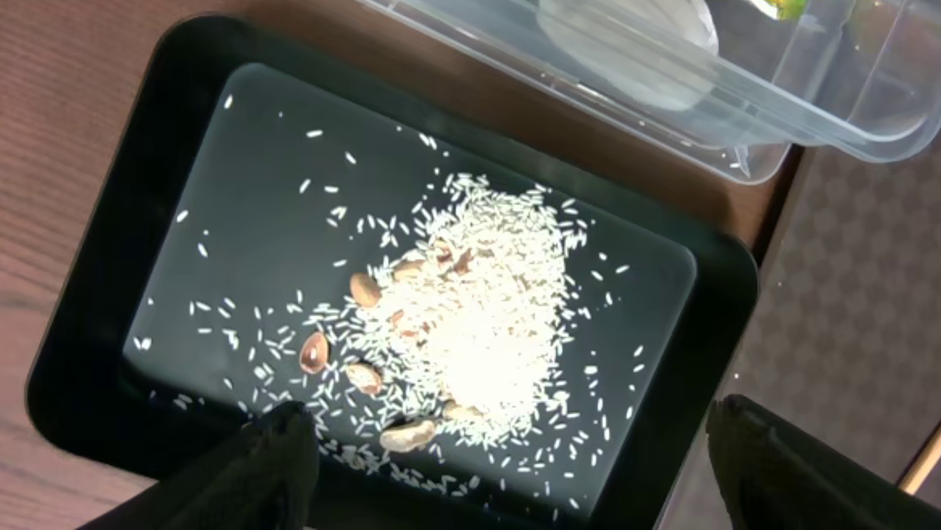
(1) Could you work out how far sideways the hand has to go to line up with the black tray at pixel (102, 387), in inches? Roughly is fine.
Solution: left 7 in
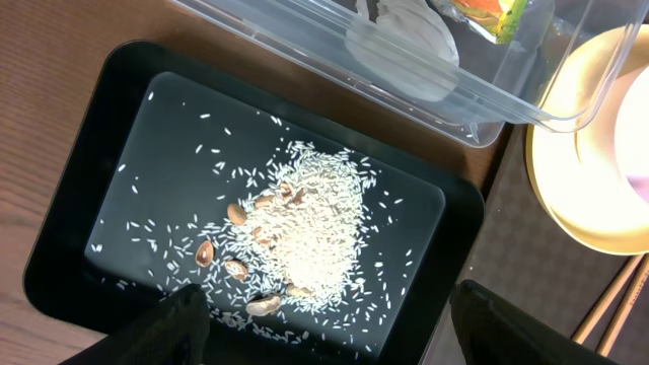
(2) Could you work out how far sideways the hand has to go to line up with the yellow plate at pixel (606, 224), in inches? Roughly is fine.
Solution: right 10 in
